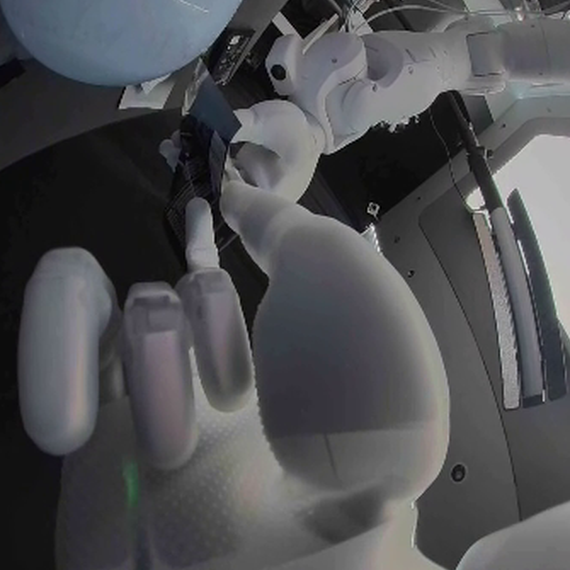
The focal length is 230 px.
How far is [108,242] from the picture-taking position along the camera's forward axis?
51.5 cm

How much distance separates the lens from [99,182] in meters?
0.528

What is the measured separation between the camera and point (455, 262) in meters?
1.596

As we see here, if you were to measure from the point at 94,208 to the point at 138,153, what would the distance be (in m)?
0.294

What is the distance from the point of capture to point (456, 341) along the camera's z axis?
4.280 ft

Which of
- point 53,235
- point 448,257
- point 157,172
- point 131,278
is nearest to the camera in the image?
point 53,235

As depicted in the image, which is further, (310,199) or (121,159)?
(310,199)

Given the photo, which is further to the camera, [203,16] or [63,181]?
[63,181]

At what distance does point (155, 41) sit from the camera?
0.075 meters

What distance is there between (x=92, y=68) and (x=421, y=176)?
3.054 metres

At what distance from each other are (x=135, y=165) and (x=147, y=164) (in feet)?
0.185

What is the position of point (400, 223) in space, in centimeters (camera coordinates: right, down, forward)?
(135.7, -54.3, 245.7)

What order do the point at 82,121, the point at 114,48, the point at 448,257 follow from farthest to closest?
the point at 448,257, the point at 82,121, the point at 114,48

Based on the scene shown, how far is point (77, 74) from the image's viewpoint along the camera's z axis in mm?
70

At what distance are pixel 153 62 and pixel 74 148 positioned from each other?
2.430ft

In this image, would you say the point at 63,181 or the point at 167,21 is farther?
the point at 63,181

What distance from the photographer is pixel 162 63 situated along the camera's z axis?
0.092m

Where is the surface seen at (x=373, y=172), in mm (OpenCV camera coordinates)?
(1105, -1071, 2563)

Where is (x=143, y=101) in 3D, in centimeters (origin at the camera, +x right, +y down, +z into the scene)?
(-26.2, -27.9, 32.0)

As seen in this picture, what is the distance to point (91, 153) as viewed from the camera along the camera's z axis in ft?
1.694

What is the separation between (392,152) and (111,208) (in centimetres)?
275.9

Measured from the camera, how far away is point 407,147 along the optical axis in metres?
2.265

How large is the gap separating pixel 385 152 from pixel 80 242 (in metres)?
2.842
